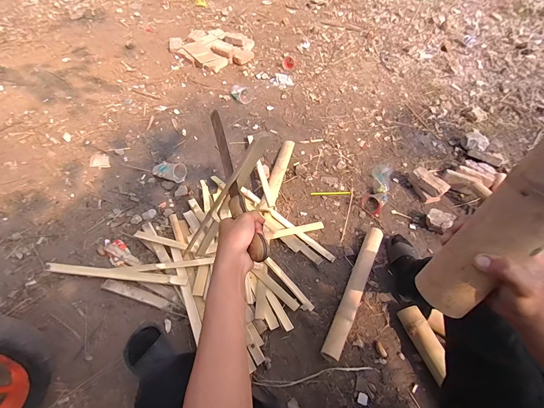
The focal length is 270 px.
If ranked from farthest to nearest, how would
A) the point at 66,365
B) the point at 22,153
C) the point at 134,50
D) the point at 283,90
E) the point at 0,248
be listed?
the point at 134,50 → the point at 283,90 → the point at 22,153 → the point at 0,248 → the point at 66,365

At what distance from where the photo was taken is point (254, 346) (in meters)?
0.865

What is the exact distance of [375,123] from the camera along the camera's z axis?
1.721m

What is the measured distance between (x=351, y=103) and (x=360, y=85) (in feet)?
0.898

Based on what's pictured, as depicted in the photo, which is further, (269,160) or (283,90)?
(283,90)

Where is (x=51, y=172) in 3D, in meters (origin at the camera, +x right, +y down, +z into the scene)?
(-1.043, -0.150, 1.284)

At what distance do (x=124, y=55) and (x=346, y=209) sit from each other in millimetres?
1940

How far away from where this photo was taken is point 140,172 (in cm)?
131.3

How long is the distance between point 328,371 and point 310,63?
2054 millimetres

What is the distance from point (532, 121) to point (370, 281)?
6.400ft

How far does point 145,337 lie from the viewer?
72.8 cm

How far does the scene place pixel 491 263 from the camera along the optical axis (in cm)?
30.7

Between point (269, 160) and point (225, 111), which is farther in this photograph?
point (225, 111)

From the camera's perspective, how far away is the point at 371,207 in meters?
1.276

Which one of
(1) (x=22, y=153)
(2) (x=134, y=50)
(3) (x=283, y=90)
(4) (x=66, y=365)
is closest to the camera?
(4) (x=66, y=365)

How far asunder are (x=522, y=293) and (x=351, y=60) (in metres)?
2.327

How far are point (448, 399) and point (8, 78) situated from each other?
2.618 m

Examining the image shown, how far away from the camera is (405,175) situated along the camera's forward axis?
1.459 m

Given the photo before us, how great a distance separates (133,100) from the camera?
1.652 m

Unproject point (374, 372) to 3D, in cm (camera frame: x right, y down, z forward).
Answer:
(33.3, 55.0, 88.8)

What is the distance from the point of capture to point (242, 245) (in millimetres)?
421

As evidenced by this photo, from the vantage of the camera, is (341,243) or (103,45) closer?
(341,243)

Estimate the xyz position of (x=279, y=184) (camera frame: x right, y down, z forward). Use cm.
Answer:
(3.3, -8.9, 125.1)
